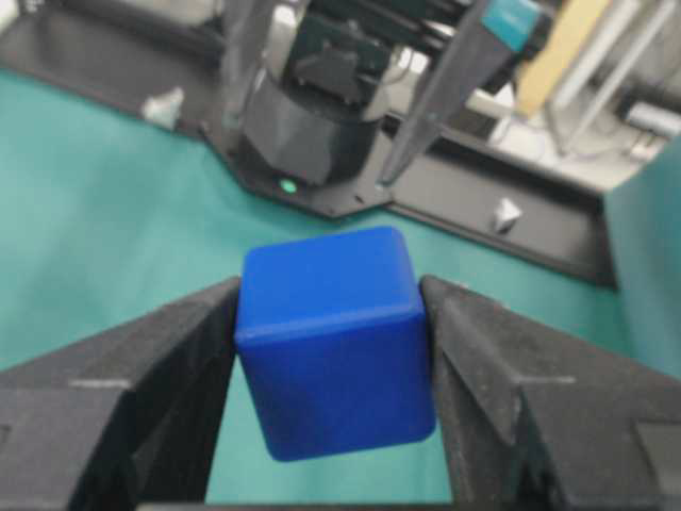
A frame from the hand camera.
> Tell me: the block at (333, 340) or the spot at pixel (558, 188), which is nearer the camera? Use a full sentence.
From the camera's viewpoint, the closer of the block at (333, 340) and the spot at pixel (558, 188) is the block at (333, 340).
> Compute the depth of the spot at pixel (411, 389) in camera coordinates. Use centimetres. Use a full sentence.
The spot at pixel (411, 389) is at a depth of 14.3 cm.
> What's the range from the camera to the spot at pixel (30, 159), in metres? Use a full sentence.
The spot at pixel (30, 159) sits 0.564 m from the camera.
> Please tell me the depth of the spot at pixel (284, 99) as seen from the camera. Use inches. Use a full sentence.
The spot at pixel (284, 99) is at a depth of 23.2 in.
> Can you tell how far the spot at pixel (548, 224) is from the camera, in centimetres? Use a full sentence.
The camera is separated from the spot at pixel (548, 224) by 73.2 cm.
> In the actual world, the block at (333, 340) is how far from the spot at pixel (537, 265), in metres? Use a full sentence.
Going straight from the block at (333, 340) to the spot at pixel (537, 265) covers 0.583 m.
